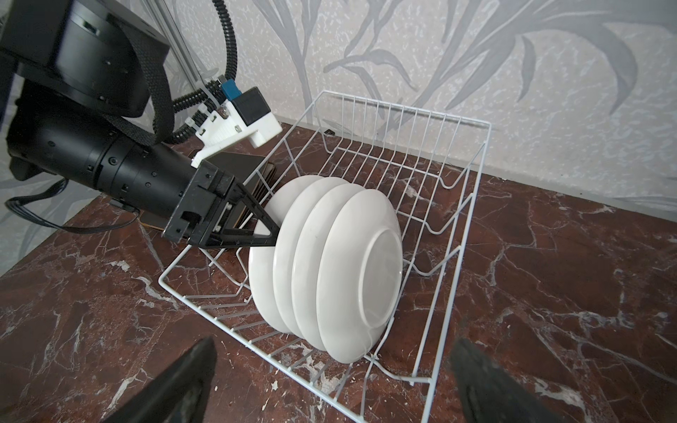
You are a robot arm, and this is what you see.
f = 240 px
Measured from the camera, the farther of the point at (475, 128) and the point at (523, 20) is the point at (475, 128).
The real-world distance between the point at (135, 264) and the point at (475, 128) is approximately 71.8cm.
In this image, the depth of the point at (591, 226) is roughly 41.1cm.
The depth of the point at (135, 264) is 45.6cm.
